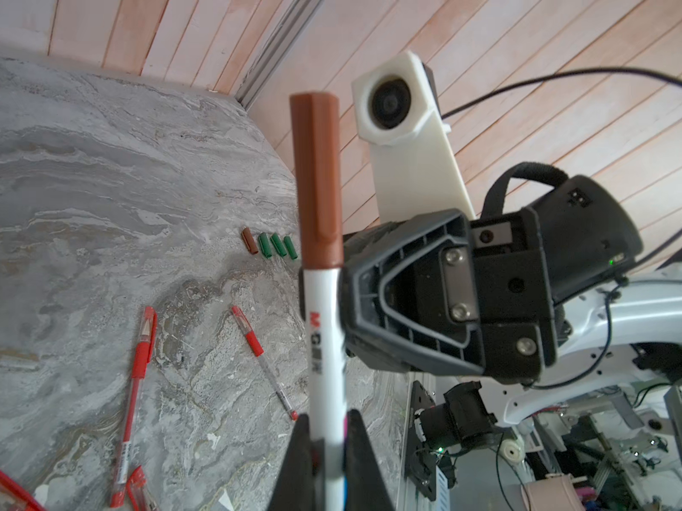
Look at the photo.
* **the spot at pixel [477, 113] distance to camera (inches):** 24.3
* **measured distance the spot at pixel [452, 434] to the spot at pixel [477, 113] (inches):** 22.8
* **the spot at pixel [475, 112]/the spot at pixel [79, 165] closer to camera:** spot at pixel [79, 165]
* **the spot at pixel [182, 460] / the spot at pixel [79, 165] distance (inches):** 11.8
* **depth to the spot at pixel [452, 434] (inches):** 18.8
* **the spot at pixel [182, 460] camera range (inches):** 9.2
